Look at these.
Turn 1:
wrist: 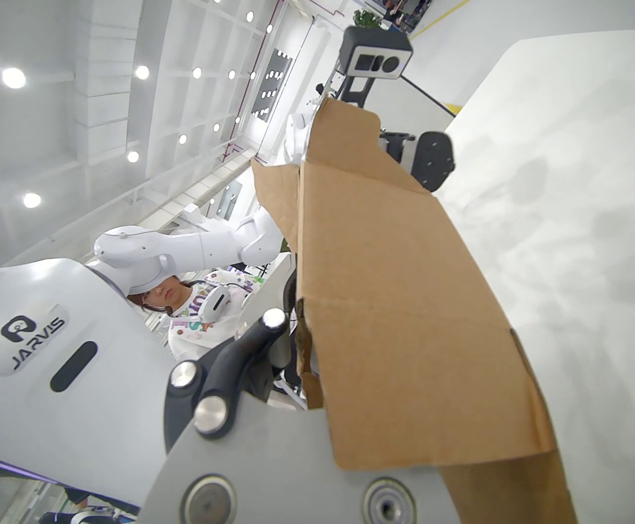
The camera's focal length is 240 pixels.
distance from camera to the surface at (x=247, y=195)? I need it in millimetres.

6204

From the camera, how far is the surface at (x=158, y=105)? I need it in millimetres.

4326

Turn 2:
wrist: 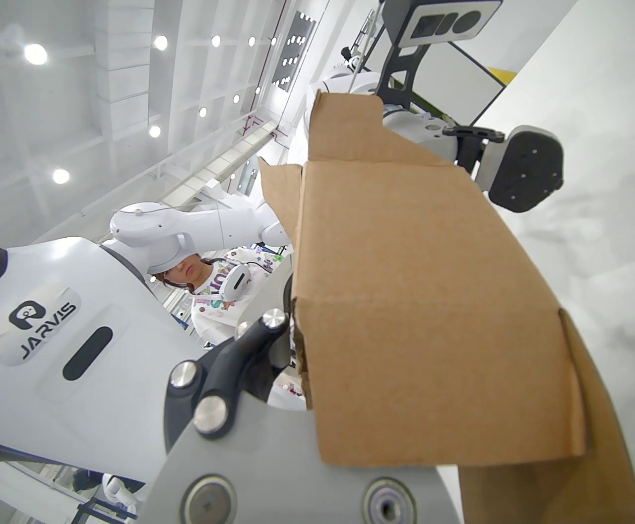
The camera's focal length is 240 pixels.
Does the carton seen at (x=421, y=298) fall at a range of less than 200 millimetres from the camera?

Yes.

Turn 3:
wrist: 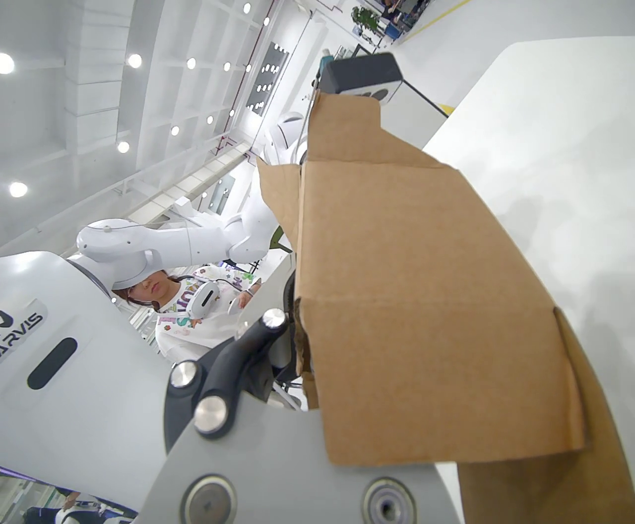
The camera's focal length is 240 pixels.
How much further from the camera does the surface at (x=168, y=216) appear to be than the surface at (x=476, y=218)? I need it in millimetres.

5253

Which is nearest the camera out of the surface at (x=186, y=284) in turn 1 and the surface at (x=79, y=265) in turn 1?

surface at (x=79, y=265) in turn 1

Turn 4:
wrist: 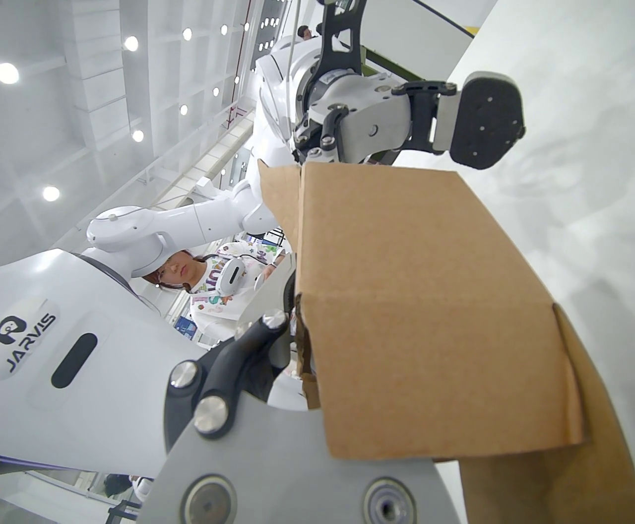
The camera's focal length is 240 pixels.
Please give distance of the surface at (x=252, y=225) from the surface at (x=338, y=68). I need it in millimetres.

367

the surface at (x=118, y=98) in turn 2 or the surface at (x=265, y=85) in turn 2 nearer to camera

surface at (x=118, y=98) in turn 2

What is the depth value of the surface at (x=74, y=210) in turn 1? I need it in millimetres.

3905

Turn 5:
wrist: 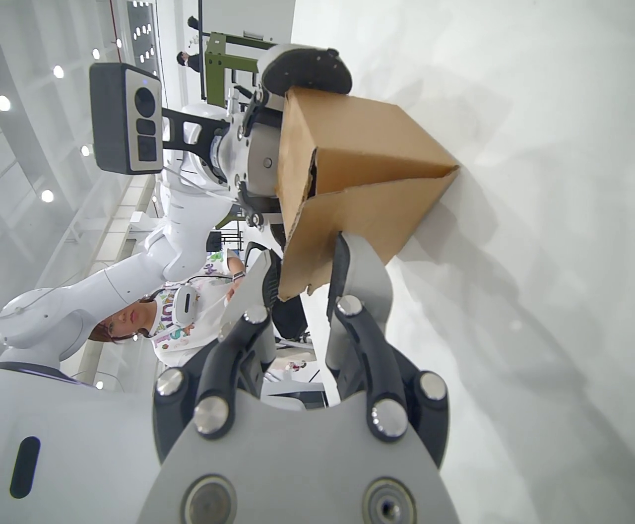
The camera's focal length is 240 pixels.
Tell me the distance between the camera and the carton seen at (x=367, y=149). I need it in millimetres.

110

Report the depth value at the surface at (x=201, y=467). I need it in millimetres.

47

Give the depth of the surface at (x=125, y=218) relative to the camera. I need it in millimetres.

5041

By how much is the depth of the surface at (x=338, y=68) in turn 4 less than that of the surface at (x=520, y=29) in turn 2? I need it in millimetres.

907

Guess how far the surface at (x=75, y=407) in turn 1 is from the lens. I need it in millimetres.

268

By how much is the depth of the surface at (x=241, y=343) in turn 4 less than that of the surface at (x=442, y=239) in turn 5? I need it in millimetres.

63

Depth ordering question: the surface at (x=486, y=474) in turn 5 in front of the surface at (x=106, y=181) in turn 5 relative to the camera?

Yes.

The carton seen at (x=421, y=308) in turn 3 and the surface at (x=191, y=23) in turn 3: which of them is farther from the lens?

surface at (x=191, y=23) in turn 3

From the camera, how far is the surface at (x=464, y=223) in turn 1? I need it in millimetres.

335

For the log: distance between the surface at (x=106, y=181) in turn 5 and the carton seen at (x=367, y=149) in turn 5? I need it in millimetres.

6825

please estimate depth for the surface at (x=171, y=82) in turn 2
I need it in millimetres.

4137

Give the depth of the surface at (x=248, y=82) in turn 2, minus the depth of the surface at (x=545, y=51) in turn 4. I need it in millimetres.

5515

